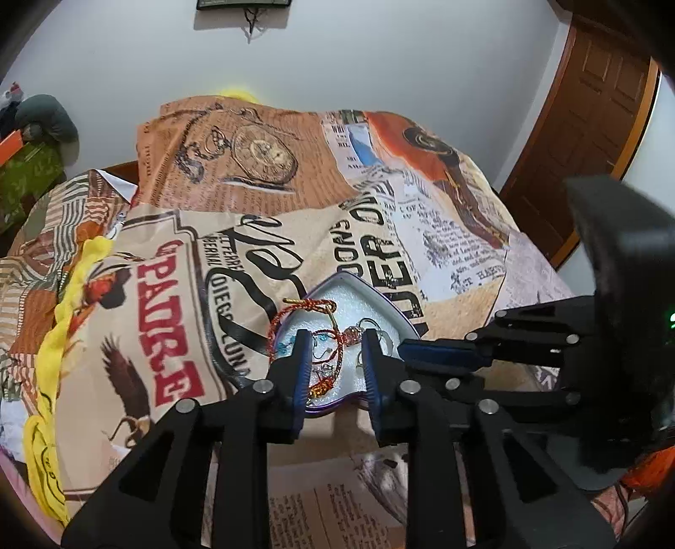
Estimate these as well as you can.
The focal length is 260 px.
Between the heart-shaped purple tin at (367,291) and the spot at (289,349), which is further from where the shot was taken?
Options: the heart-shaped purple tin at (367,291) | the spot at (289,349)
the heart-shaped purple tin at (367,291)
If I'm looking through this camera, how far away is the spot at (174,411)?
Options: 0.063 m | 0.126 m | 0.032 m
0.063 m
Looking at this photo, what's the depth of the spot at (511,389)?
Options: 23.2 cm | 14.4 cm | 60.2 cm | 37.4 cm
14.4 cm
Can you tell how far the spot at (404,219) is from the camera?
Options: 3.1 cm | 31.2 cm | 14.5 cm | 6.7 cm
31.2 cm
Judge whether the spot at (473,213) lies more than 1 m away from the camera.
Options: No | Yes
No
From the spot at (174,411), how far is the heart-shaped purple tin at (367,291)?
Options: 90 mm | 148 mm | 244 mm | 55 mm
148 mm
